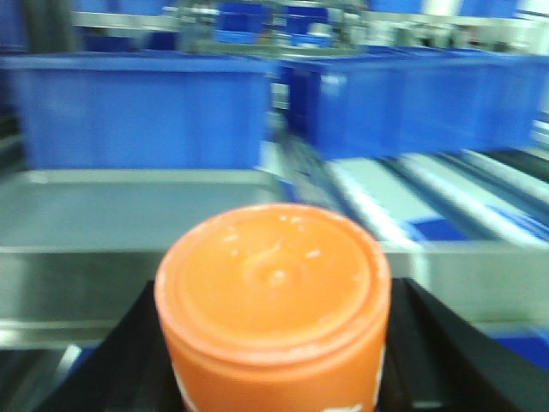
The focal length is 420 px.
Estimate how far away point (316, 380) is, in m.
0.07
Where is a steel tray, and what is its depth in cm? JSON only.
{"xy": [129, 215], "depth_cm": 48.8}
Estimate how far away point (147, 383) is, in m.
0.10
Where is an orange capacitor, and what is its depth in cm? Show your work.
Pixel: (274, 301)
Endpoints: (156, 307), (389, 307)
Size in the image = 389 - 156 = 233 px
Physical size ≈ 4.3 cm
Depth = focal length × physical size / size in the image = 420 × 4.3 / 233 = 7.8 cm
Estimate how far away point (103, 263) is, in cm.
35.4
